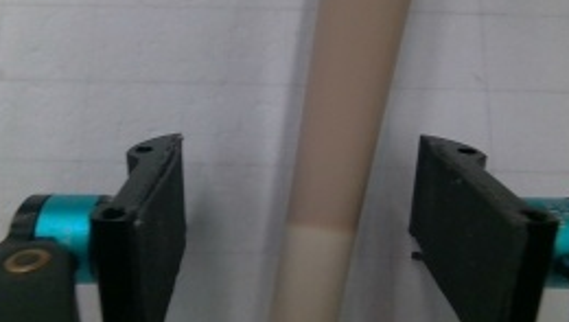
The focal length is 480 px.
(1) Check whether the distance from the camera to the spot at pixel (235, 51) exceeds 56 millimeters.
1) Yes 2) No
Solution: 1
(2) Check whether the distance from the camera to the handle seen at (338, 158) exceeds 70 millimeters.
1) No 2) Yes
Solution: 2
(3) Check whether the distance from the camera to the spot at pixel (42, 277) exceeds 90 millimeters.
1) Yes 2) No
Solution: 2
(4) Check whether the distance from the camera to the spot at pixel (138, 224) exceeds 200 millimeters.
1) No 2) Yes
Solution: 1
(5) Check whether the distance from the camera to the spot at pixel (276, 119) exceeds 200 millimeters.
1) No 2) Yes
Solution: 1
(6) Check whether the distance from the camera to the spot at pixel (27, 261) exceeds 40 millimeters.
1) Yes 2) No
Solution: 1
